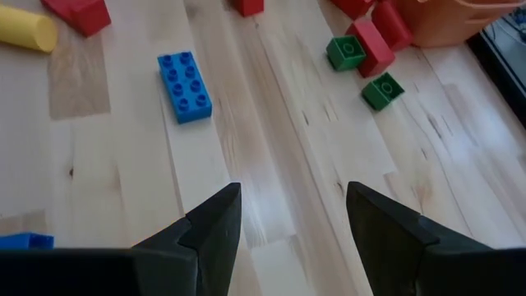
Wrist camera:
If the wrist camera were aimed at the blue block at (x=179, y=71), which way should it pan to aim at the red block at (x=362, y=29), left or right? right
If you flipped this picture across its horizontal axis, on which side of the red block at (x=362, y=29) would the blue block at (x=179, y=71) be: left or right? left
